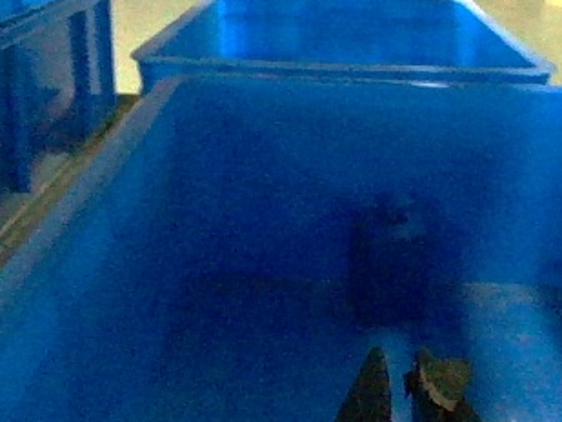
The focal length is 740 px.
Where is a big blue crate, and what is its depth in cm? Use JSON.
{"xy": [240, 31], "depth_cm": 93.6}
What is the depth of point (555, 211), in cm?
53.4
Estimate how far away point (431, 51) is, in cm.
93.9
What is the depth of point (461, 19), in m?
0.889
